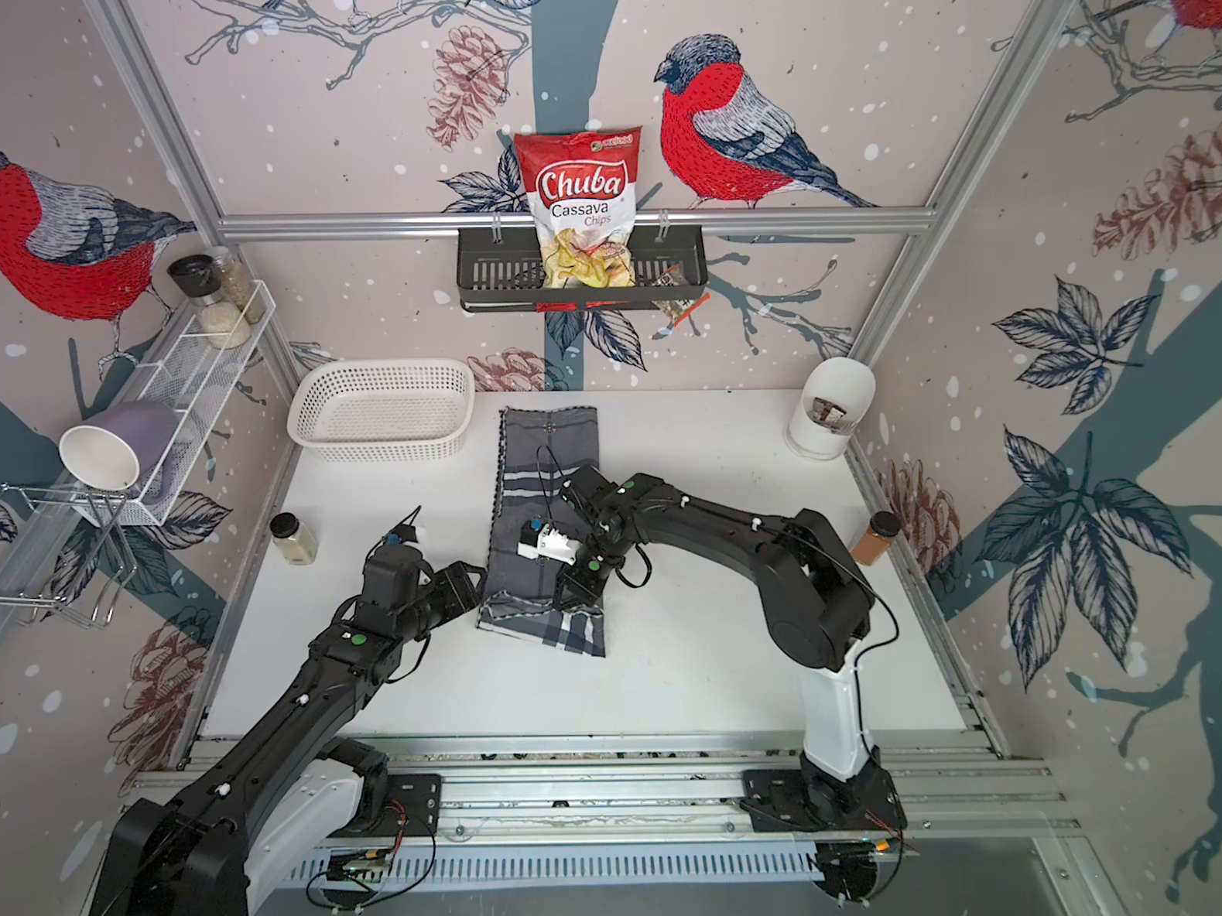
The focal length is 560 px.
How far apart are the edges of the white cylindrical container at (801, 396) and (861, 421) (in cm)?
11.7
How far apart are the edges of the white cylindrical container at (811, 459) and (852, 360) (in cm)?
20.1
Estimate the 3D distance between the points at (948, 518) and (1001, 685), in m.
0.260
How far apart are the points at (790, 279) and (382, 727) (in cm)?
106.1
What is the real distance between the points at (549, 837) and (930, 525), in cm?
81.5
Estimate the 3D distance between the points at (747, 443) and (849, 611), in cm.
65.9
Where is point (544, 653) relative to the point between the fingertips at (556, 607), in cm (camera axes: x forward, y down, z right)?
0.3, 7.2, -1.8
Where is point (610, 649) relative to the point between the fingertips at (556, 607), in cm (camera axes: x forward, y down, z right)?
1.2, 6.9, 8.6
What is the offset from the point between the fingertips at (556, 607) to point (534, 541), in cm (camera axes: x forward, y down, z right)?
-5.2, -11.1, -3.3
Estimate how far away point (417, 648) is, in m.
0.728
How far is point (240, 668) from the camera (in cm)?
89.1
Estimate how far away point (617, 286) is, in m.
0.905
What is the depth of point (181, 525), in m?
0.890
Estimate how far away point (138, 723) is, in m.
0.786
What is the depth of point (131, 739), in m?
0.773
